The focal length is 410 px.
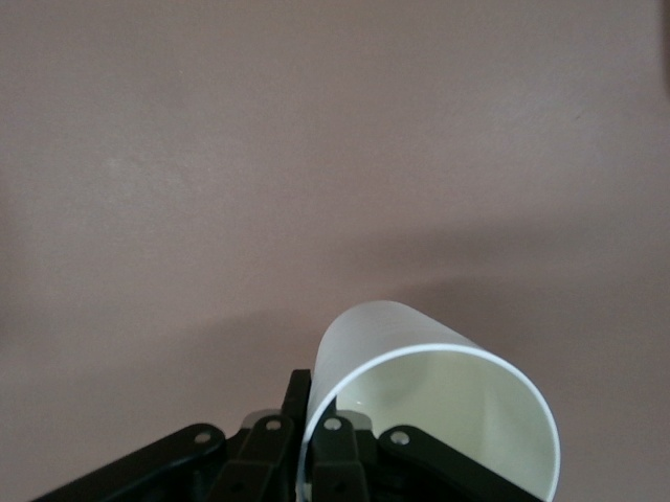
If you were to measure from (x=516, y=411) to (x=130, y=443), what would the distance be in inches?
11.44

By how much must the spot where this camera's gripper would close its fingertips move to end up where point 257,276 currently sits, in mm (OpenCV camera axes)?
(-50, -47, 136)

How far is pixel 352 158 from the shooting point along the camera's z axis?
295 mm

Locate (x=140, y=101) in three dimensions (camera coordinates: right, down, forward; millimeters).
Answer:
(-140, -109, 285)

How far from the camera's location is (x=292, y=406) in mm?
133

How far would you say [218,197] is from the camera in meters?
0.29

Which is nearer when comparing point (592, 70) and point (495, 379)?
point (495, 379)

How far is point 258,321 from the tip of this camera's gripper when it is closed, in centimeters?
14.8

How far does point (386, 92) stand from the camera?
0.29m

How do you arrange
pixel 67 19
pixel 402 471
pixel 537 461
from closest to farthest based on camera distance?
pixel 402 471, pixel 537 461, pixel 67 19

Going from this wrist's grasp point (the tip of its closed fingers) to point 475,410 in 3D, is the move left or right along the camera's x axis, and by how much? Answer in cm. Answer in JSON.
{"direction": "right", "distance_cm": 6.9}

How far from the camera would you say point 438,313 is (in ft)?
1.01

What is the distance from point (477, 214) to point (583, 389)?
166 mm

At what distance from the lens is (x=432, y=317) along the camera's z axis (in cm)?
30.9

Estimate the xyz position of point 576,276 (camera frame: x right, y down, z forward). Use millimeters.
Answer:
(184, 16, 312)

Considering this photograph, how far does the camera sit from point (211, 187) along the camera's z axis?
293 millimetres

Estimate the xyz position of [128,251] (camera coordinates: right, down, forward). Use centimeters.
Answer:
(-15.3, -0.3, 29.4)

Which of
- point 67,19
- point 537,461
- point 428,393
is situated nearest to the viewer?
point 537,461

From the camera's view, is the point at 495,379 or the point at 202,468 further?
the point at 495,379

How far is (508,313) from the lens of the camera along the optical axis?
0.31 meters

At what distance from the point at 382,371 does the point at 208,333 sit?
0.483 ft

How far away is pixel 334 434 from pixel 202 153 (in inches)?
9.28

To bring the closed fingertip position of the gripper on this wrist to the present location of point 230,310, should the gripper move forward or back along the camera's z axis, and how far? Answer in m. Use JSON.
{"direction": "forward", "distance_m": 0.137}

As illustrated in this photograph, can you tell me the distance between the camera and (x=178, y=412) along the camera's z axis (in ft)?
1.01

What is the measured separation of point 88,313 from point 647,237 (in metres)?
0.43

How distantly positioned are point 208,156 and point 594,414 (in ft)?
1.18

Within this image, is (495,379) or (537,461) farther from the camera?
(495,379)
